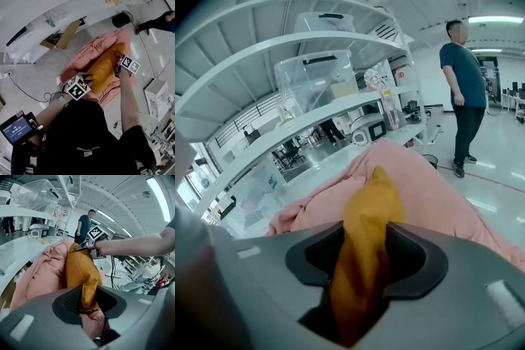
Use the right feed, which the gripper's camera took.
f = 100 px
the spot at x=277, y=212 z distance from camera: 7.5 inches
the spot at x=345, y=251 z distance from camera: 4.0 inches
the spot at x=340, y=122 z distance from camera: 128.4 inches
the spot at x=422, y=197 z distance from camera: 6.9 inches
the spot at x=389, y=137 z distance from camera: 34.1 inches
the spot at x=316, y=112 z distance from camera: 16.2 inches
